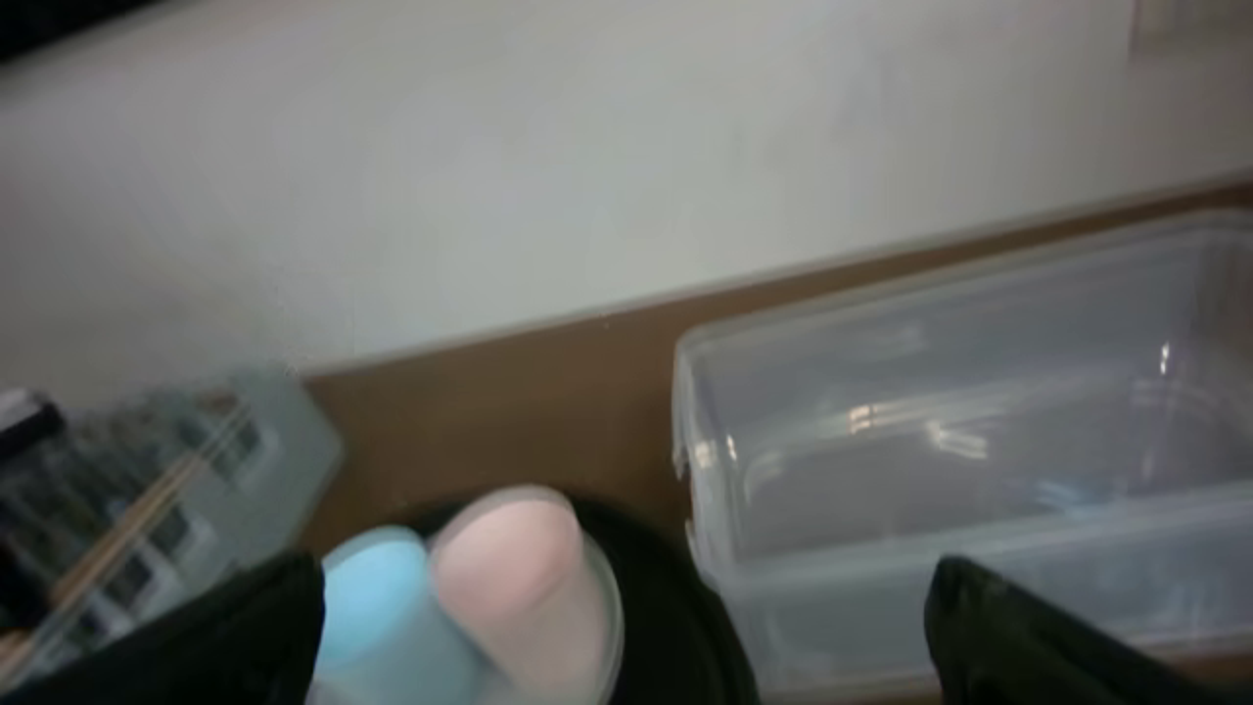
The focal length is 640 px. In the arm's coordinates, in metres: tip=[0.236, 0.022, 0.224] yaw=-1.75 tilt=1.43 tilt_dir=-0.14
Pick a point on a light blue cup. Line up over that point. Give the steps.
Light blue cup: pixel (398, 658)
Going straight down, the gripper lands: below the image
Gap right in the image ~ -0.155 m
Gap up in the image ~ 0.106 m
Image right, in the arm's axes = (cos(yaw), sin(yaw)) = (cos(-1.75), sin(-1.75)) = (-0.178, -0.984)
Image up, in the arm's axes = (-sin(yaw), cos(yaw)) = (0.984, -0.178)
Move = gap right * image right + gap up * image up = -0.155 * (-0.178, -0.984) + 0.106 * (0.984, -0.178) = (0.132, 0.134) m
New position = tip + move = (0.236, 0.022) + (0.132, 0.134) = (0.368, 0.156) m
Distance to move = sqrt(0.132**2 + 0.134**2) = 0.188 m
Already lined up (within 0.02 m)? 0.188 >= 0.02, so no
